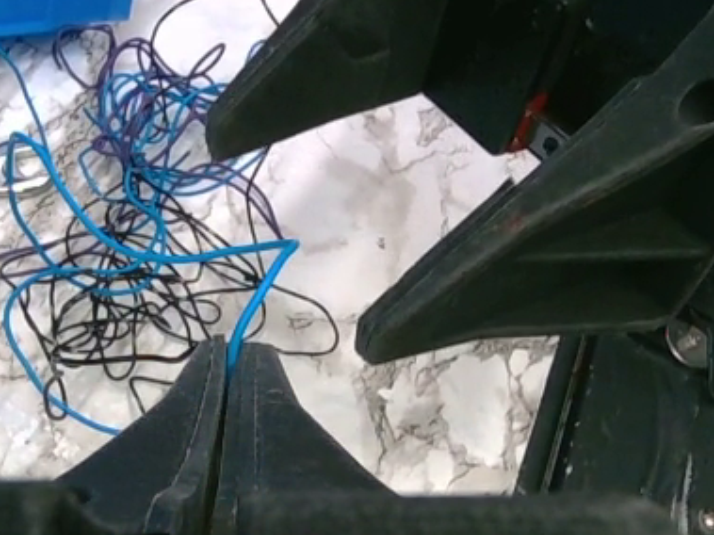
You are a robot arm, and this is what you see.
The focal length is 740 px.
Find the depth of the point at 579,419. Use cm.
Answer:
I'd estimate 38 cm.
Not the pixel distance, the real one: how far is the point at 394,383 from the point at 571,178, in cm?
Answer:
The distance is about 21 cm.
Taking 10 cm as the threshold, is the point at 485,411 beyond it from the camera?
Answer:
Yep
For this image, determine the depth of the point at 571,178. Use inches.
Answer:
I'd estimate 6 in.
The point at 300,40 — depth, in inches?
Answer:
I'd estimate 8 in.
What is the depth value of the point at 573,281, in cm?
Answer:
18 cm, roughly.
